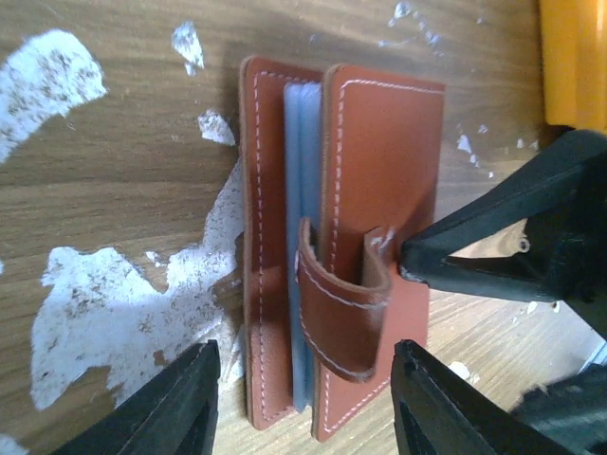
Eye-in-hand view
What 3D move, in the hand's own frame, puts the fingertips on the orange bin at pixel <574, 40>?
Right: 5.4 inches; up: 3.1 inches; forward: 5.6 inches.

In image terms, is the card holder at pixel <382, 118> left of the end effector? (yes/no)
No.

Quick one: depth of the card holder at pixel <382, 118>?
About 3.7 inches.

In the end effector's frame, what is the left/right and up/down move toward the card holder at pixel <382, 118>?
Right: 0.8 inches; up: 2.3 inches.

